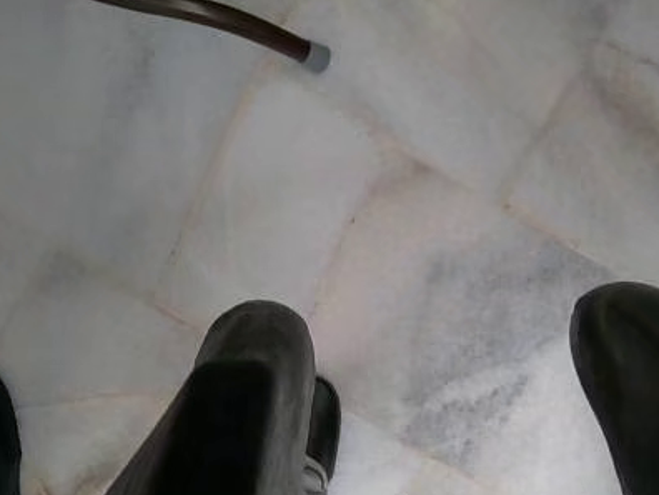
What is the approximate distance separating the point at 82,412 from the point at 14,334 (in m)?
0.10

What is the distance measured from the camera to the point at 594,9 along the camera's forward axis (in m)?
0.69

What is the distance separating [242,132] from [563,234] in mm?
334

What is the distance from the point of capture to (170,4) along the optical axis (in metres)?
0.58

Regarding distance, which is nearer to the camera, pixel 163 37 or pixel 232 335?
pixel 232 335

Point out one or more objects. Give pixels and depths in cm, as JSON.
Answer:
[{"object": "pale marble floor", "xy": [500, 105], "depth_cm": 68.1}]

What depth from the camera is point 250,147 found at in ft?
2.24

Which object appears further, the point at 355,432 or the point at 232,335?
the point at 355,432

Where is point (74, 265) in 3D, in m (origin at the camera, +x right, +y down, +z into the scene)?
(-0.247, 0.018, 0.674)

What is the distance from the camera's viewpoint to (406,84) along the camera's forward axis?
68.6 cm

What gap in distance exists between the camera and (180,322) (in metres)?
0.66

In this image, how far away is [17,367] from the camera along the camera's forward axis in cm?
66.6

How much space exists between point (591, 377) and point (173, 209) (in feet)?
2.02

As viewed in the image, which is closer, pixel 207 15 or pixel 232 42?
pixel 207 15

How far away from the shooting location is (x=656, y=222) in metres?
0.66

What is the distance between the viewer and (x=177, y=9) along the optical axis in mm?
580

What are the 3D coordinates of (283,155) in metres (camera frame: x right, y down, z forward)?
(-0.043, -0.090, 0.680)

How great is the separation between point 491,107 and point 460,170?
72 millimetres
